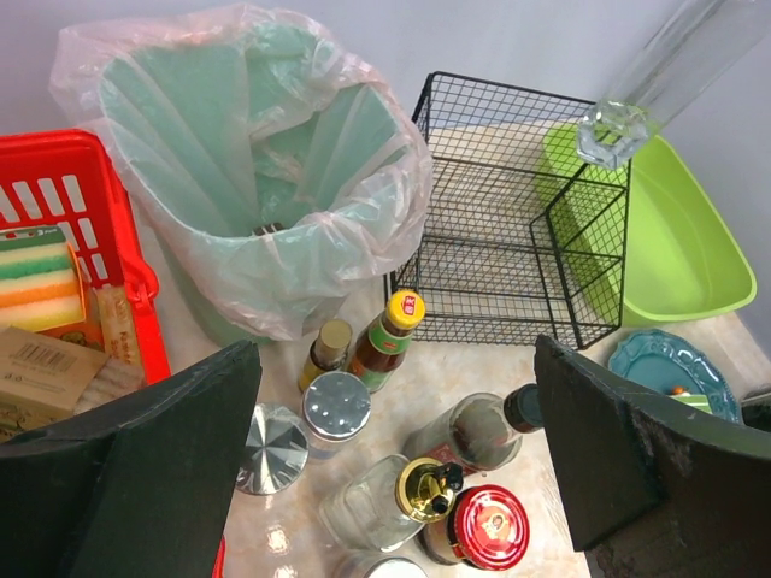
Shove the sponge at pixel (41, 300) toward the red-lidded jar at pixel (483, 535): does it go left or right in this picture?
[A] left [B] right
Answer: B
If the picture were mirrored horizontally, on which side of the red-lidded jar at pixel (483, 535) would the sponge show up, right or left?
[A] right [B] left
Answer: A
